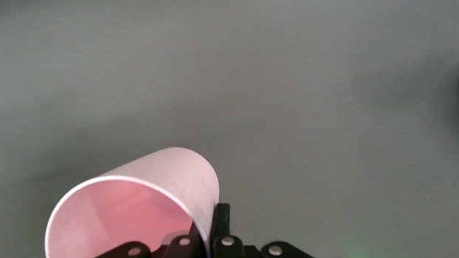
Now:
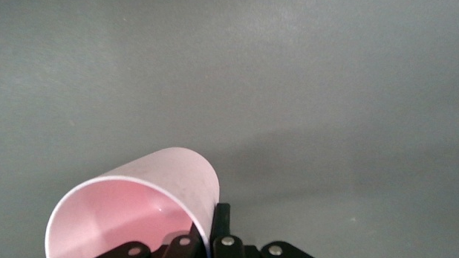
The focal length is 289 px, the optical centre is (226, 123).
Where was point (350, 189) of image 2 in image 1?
[349, 80]
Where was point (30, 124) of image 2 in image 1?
[169, 52]
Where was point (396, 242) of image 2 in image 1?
[374, 108]
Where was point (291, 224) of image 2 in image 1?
[316, 101]
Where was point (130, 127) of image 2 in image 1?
[226, 50]
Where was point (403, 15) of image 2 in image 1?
out of view
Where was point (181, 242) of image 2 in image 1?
on the gripper
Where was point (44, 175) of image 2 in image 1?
[178, 81]
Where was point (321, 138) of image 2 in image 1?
[333, 51]
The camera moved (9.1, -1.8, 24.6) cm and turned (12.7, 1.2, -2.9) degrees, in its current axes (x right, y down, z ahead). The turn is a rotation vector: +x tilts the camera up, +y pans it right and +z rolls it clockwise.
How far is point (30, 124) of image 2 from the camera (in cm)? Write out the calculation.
Same point in image 1: (169, 52)
Lens distortion: small
With the camera's turn undone = (169, 52) rotated by (-12.7, -1.2, 2.9) degrees = (166, 114)
Shift in x = 166 - 30 = 136 px
Pixels from centre = 166 - 226 = -60 px
Depth = (focal length * move right - pixels from centre * move ahead) / shift = (289 * 9.1 - (-60) * 24.6) / 136 = (2629.9 - (-1476)) / 136 = 4105.9 / 136 = 30.2 cm
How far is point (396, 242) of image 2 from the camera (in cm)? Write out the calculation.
Same point in image 1: (374, 108)
Lens distortion: small
With the camera's turn undone = (374, 108) rotated by (-12.7, -1.2, 2.9) degrees = (368, 180)
Shift in y = 180 - 242 = -62 px
Pixels from centre = 180 - 123 = 57 px
Depth = (focal length * move down - pixels from centre * move ahead) / shift = (289 * (-1.8) - 57 * 24.6) / (-62) = (-520.2 - 1402.2) / (-62) = -1922.4 / (-62) = 31.0 cm
